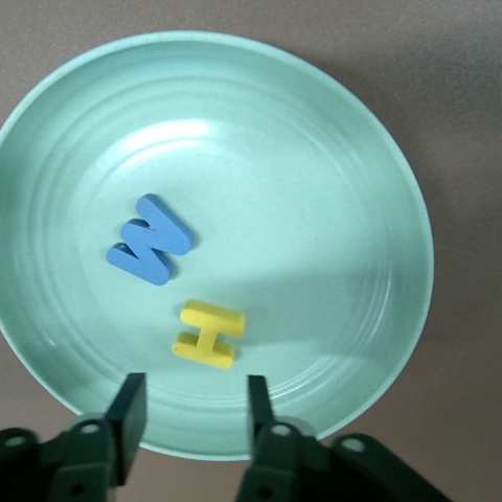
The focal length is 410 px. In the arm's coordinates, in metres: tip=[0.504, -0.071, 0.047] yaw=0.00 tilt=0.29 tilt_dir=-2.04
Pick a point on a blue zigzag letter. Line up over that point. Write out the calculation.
Blue zigzag letter: pixel (162, 234)
Going straight down, the gripper lands at: (211, 349)
Error right in the picture ≈ -0.021 m
Error up in the picture ≈ 0.060 m
Picture right, in the arm's axes = (cos(yaw), sin(yaw)) = (cos(0.00), sin(0.00)) = (1.000, 0.000)
Picture up, in the arm's axes = (-sin(yaw), cos(yaw)) = (0.000, 1.000)
Move = error right · picture right + error up · picture up = -0.021 · (1.000, 0.000) + 0.060 · (0.000, 1.000) = (-0.021, 0.060) m
Goal = tip + move = (0.504, -0.071) + (-0.021, 0.060) = (0.483, -0.011) m
Distance to move = √((-0.021)² + 0.060²) = 0.064 m
Lined up already (within 0.02 m)? 0.064 ≥ 0.02, so no
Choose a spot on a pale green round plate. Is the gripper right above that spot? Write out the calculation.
Pale green round plate: pixel (295, 192)
Going straight down, the gripper lands at: (211, 349)
Error right in the picture ≈ 0.038 m
Error up in the picture ≈ 0.079 m
Picture right, in the arm's axes = (cos(yaw), sin(yaw)) = (cos(0.00), sin(0.00)) = (1.000, 0.000)
Picture up, in the arm's axes = (-sin(yaw), cos(yaw)) = (0.000, 1.000)
Move = error right · picture right + error up · picture up = 0.038 · (1.000, 0.000) + 0.079 · (0.000, 1.000) = (0.038, 0.079) m
Goal = tip + move = (0.504, -0.071) + (0.038, 0.079) = (0.542, 0.008) m
Distance to move = √(0.038² + 0.079²) = 0.088 m
Lined up (within 0.02 m)? 0.088 ≥ 0.02, so no
